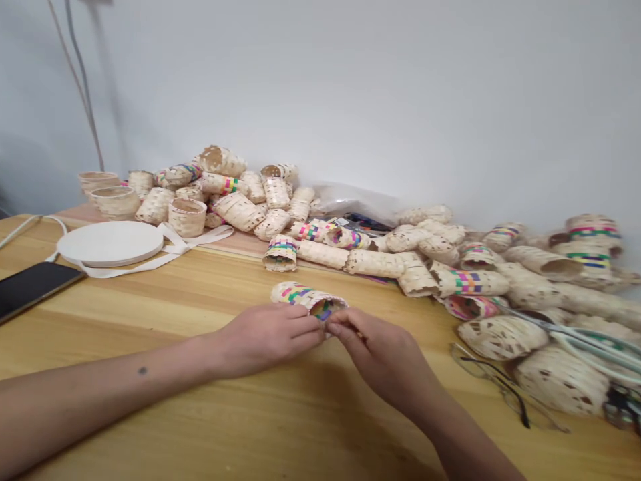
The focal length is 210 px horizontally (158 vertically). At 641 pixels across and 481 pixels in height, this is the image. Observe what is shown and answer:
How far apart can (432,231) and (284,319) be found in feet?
1.71

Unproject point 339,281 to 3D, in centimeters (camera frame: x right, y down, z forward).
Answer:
(3.7, 11.3, 45.4)

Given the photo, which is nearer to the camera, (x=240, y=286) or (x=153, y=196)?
(x=240, y=286)

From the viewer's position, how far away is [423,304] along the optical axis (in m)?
0.48

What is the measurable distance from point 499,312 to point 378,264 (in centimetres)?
23.1

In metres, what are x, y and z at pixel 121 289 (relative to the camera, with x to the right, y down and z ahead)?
(-0.307, 0.101, 0.273)

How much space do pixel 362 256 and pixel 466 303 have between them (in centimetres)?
25.5

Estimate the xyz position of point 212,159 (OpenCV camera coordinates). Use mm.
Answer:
(-300, -301, 541)

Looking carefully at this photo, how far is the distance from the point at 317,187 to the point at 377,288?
1.464 feet

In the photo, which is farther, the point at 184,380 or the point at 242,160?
the point at 242,160

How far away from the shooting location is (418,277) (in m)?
0.46

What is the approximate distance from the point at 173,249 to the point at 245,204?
0.20m

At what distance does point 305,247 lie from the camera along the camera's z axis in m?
0.46

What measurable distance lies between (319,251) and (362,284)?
0.13m

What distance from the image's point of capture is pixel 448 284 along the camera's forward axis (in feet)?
1.48

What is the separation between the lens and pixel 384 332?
214 millimetres

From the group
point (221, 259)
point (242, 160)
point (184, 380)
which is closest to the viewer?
point (184, 380)

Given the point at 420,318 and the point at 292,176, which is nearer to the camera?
the point at 420,318

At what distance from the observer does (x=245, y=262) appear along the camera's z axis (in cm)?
41.5

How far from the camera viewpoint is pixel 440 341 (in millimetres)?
393

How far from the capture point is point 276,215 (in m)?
0.53

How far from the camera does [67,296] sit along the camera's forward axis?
0.24m

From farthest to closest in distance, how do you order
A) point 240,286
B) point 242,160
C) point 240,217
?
point 242,160
point 240,217
point 240,286
